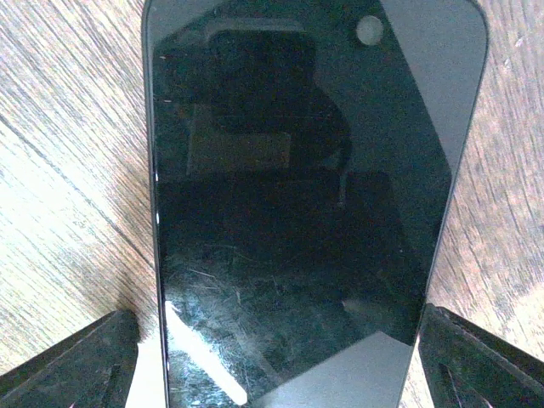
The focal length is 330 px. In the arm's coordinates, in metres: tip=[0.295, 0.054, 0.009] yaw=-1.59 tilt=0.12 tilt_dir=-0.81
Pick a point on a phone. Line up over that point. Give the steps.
Phone: at (308, 121)
Going straight down, the gripper lands at: (277, 328)
Offset right in the picture ≈ 0.006 m
Offset up in the picture ≈ 0.058 m
Picture right, in the arm's axes = (cos(yaw), sin(yaw)) = (cos(-1.59), sin(-1.59)) = (-0.019, -1.000)
Picture up, in the arm's axes = (-sin(yaw), cos(yaw)) = (1.000, -0.019)
Move = offset right × picture right + offset up × picture up = 0.006 × (-0.019, -1.000) + 0.058 × (1.000, -0.019) = (0.058, -0.007) m
Target = tip + move = (0.295, 0.054) + (0.058, -0.007) = (0.353, 0.047) m
Length of the move = √(0.058² + (-0.007)²) = 0.058 m
Lined up before moving (within 0.02 m)? 0.058 ≥ 0.02, so no
